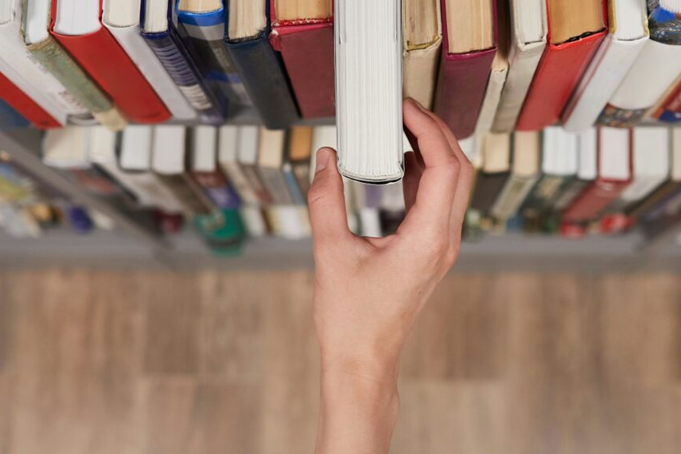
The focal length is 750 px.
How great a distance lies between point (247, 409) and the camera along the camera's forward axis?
1.94 m

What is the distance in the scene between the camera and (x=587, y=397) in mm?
1901

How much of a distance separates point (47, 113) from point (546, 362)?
1428 millimetres

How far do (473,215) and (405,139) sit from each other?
2.61ft

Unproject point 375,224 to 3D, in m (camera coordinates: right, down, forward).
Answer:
(0.07, -0.01, 1.49)

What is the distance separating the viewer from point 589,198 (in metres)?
1.22

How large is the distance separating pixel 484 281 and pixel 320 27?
1390 mm

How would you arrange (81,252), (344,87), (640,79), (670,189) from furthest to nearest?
1. (81,252)
2. (670,189)
3. (640,79)
4. (344,87)

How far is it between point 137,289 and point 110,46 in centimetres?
138

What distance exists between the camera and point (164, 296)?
6.57 ft

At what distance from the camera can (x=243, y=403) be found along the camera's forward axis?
195cm

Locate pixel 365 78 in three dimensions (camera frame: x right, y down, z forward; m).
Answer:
(0.02, -0.12, 0.57)

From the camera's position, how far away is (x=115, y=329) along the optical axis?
2.00 meters

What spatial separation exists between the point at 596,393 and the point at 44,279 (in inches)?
57.5

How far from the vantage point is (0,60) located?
2.43 ft

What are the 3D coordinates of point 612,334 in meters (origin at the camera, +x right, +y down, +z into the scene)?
(0.70, 0.28, 1.92)

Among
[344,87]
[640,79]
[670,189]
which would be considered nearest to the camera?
[344,87]

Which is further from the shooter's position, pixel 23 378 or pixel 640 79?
pixel 23 378

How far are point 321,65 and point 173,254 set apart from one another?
1.16 metres

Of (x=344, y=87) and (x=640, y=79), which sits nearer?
(x=344, y=87)

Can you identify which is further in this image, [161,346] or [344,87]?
[161,346]

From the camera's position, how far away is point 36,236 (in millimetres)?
1758

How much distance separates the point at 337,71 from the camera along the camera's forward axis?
0.58 metres
